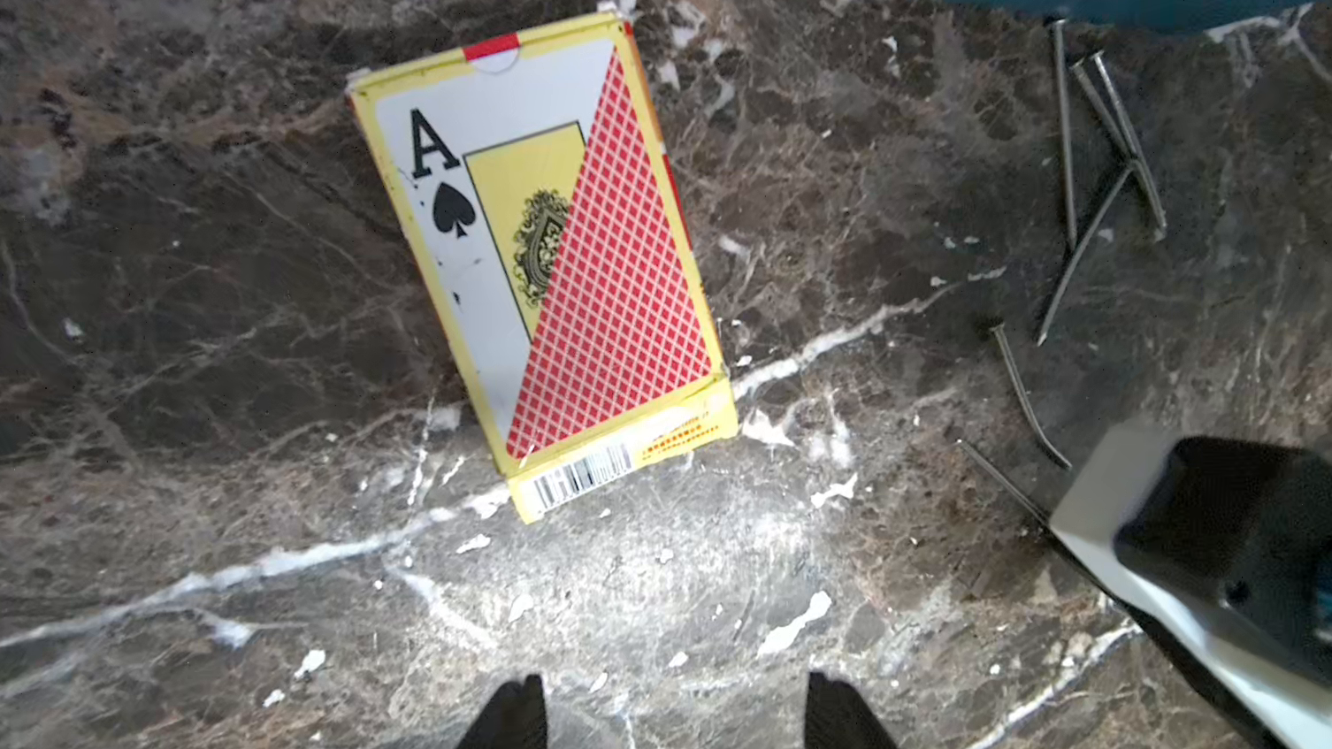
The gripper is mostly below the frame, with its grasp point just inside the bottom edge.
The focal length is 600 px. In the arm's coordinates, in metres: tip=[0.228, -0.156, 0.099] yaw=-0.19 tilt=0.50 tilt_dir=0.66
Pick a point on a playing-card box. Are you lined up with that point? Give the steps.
Playing-card box: at (513, 129)
Going straight down, the gripper lands at: (581, 523)
Offset right in the image ≈ -0.017 m
Offset up in the image ≈ 0.099 m
Image right, in the arm's axes = (cos(yaw), sin(yaw)) = (cos(-0.19), sin(-0.19)) = (0.982, -0.189)
Image up, in the arm's axes = (-sin(yaw), cos(yaw)) = (0.189, 0.982)
Move = offset right * image right + offset up * image up = -0.017 * (0.982, -0.189) + 0.099 * (0.189, 0.982) = (0.002, 0.100) m
Goal = tip + move = (0.228, -0.156) + (0.002, 0.100) = (0.230, -0.056) m
Length of the move = sqrt(0.002^2 + 0.100^2) = 0.100 m
Lined up (within 0.02 m)? 0.100 >= 0.02, so no
